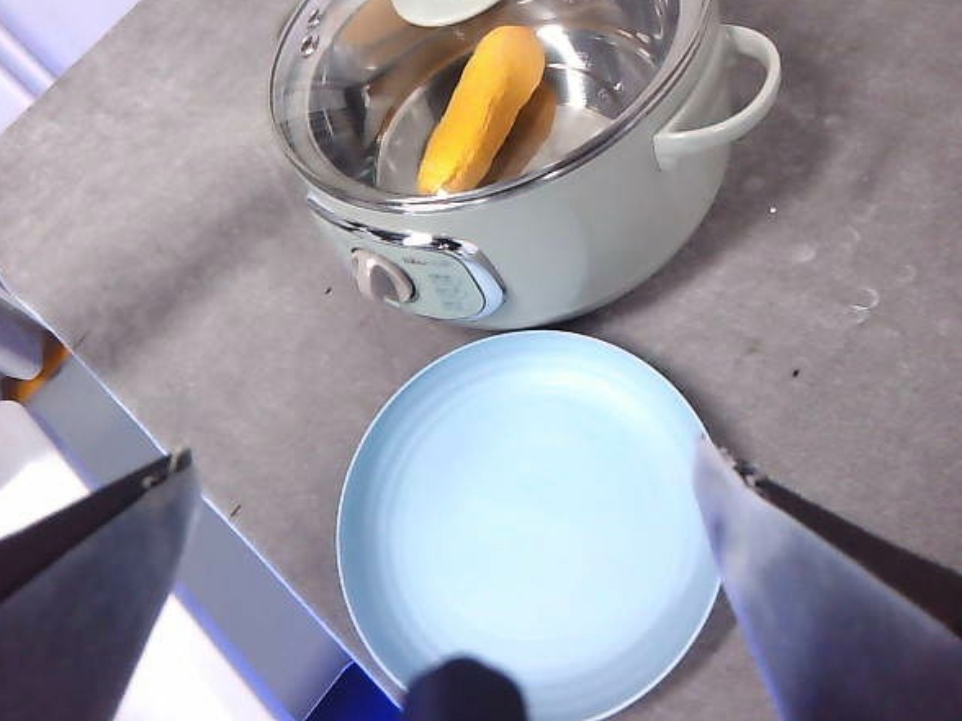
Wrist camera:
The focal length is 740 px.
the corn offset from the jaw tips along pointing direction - 13 inches
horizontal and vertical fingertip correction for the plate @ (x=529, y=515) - 2 inches to the right, 6 inches down
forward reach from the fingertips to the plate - 8 inches
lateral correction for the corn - right
